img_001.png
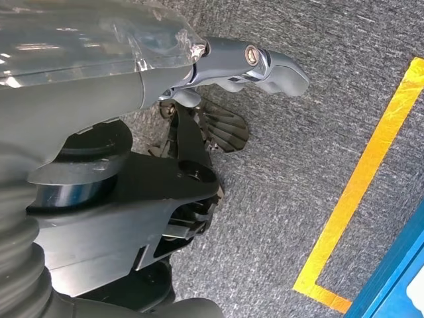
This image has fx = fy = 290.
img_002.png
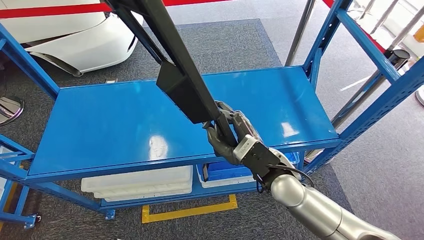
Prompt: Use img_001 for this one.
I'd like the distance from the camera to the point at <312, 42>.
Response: 565 mm.

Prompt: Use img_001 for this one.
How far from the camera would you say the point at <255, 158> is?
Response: 667 mm.

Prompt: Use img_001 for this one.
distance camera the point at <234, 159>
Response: 678 mm.

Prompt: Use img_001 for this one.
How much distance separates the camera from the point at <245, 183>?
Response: 692 mm.

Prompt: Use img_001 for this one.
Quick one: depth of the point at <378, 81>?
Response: 561 mm.

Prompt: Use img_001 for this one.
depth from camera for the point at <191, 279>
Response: 817 mm.

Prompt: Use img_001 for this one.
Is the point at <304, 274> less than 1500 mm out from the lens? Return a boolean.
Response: True

